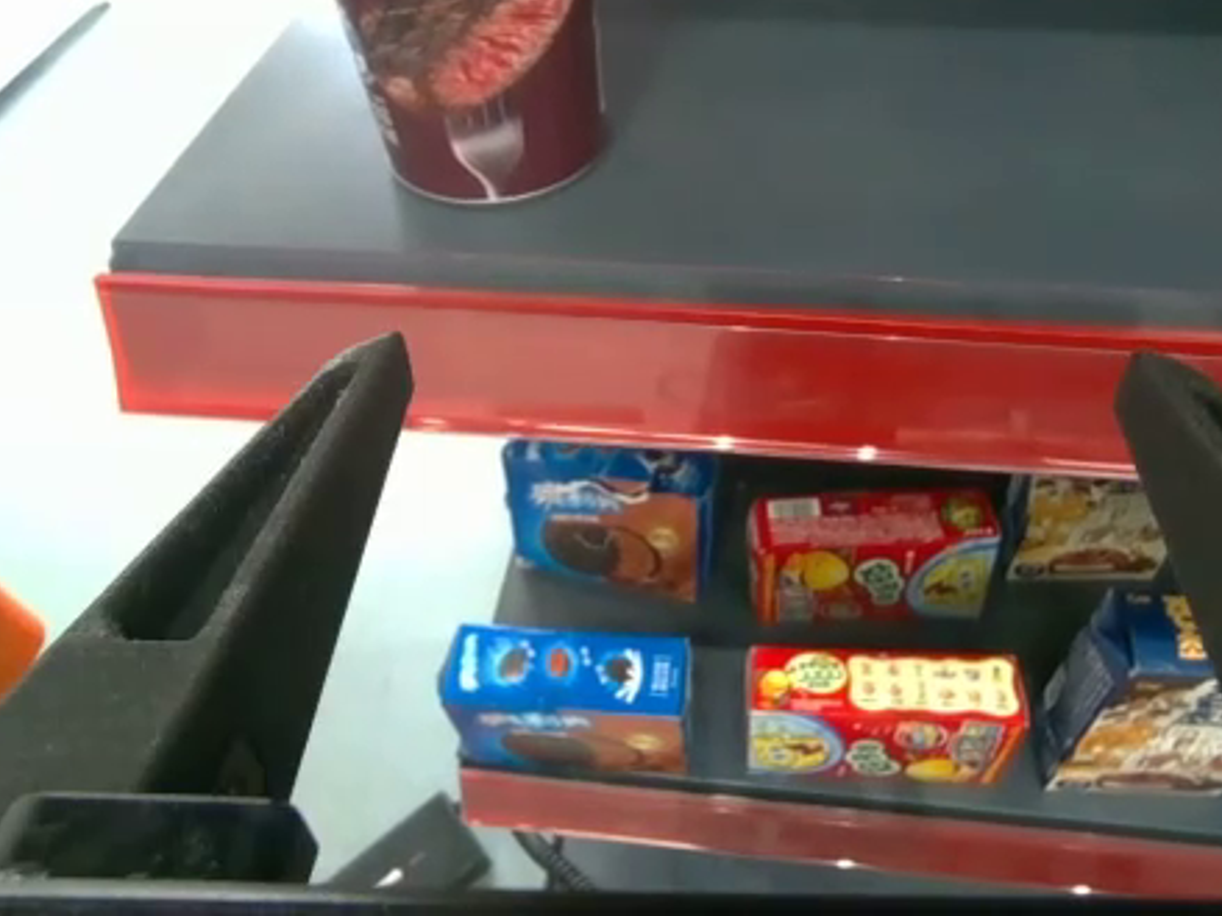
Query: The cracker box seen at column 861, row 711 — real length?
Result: 14.8 centimeters
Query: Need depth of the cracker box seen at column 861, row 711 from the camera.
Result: 48.3 centimeters
